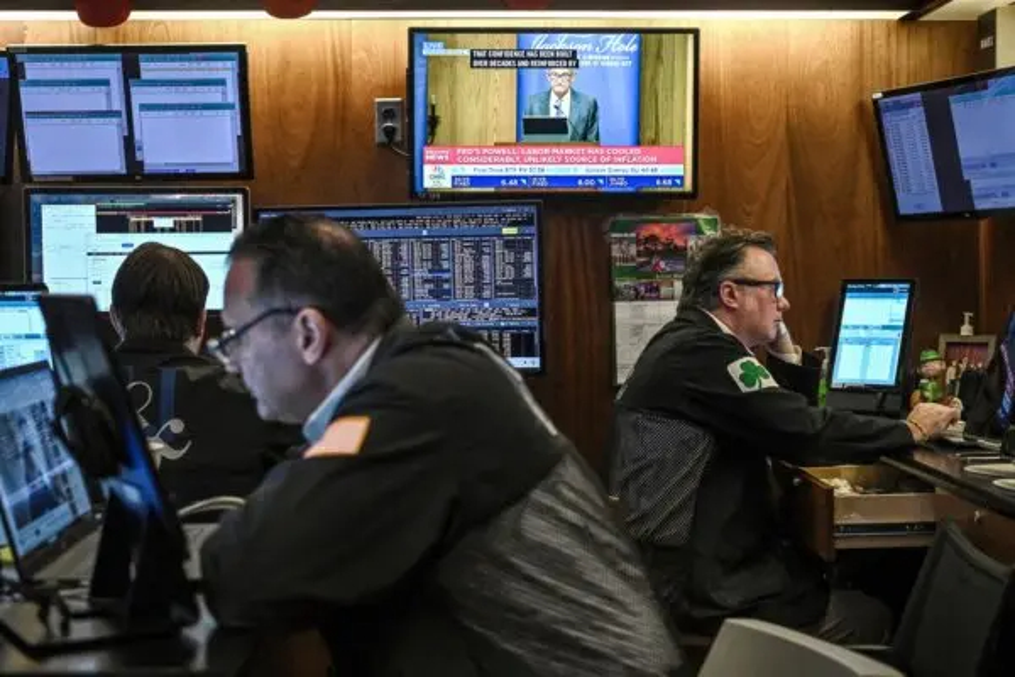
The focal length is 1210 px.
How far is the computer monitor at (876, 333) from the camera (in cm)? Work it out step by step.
Opposite edges: (879, 279), (862, 388)
Physical span ≈ 35.5 cm
Span in pixels = √((879 - 862)² + (388 - 279)²) = 110 px
Depth = focal length · physical span / span in pixels = 1210 · 35.5 / 110 = 390.5 cm
